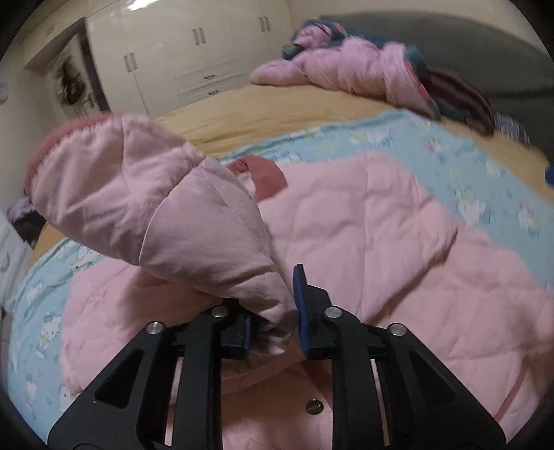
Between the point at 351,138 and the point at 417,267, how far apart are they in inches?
15.27

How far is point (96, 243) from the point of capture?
0.061 m

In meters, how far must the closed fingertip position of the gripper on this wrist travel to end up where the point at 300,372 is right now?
0.089

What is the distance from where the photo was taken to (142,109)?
1.806 meters

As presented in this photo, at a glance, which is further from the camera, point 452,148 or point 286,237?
point 452,148

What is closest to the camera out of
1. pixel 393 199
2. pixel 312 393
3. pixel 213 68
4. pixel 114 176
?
pixel 114 176

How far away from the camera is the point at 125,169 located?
76 mm

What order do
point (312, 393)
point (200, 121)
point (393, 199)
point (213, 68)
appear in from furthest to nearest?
point (213, 68) → point (200, 121) → point (393, 199) → point (312, 393)

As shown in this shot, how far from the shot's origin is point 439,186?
0.974 feet

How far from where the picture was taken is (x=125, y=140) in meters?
0.079

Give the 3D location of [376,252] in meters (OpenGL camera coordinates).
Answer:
(0.093, -0.029, -0.180)

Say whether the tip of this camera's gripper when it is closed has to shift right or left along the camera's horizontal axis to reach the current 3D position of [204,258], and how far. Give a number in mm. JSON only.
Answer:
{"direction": "left", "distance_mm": 26}

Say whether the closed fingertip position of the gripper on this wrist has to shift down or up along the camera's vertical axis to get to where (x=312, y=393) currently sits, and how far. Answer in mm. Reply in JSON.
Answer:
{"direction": "down", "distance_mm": 100}

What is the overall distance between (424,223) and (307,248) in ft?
0.467

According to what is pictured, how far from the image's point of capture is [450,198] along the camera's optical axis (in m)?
0.272

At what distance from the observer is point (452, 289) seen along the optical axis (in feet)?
0.484

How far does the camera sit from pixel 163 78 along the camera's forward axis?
172.2cm

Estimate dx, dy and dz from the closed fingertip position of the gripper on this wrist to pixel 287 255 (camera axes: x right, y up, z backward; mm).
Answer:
(10, 3, -62)

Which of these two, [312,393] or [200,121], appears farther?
[200,121]

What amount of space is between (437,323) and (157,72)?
269.9cm

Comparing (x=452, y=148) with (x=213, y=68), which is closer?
(x=452, y=148)

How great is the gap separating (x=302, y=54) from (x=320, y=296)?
1.411m

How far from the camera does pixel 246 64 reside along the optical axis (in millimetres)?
2045

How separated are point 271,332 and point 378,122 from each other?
2.064 ft

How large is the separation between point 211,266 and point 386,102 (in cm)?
93.1

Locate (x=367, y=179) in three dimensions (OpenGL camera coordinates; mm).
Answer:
(118, 54, -254)

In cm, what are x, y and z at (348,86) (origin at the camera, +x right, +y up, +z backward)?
(32.5, 61.2, -79.1)
